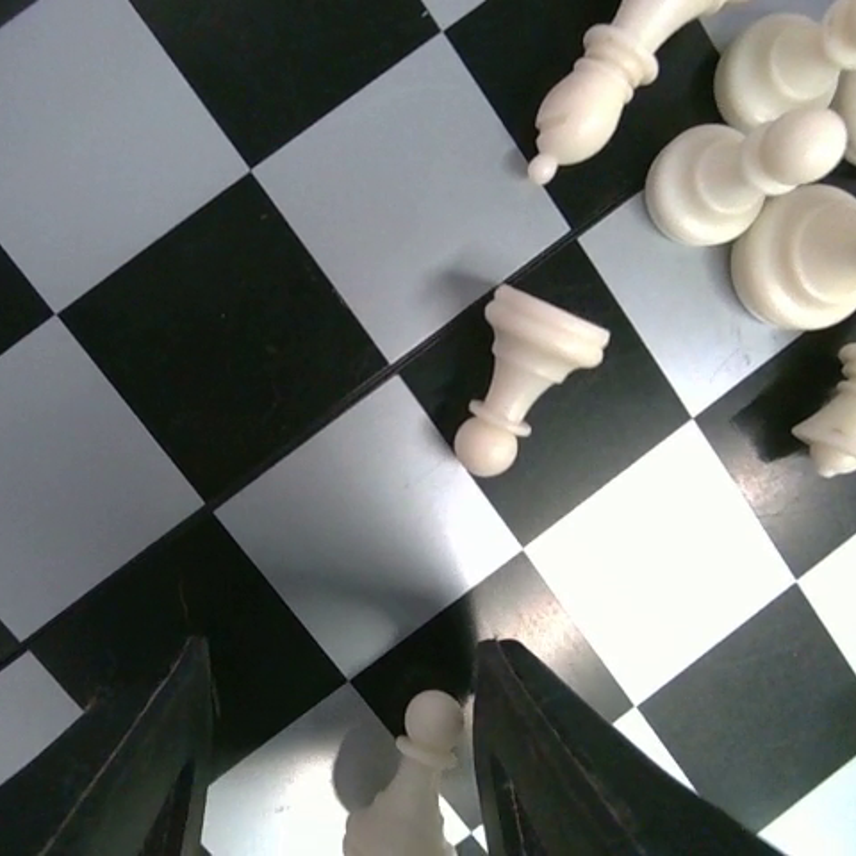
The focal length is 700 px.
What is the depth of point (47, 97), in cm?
8.7
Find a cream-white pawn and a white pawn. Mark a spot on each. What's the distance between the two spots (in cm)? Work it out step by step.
Cream-white pawn: pixel (400, 824), depth ≈ 9.3 cm
White pawn: pixel (543, 343), depth ≈ 8.5 cm
Difference in the image plane ≈ 6.6 cm
Depth difference = 9.3 - 8.5 = 0.8 cm
Straight-line distance = √(difference in the image plane² + depth difference²) = √(6.6² + 0.8²) = 6.6 cm
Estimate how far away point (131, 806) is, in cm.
6.7
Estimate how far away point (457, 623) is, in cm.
10.1
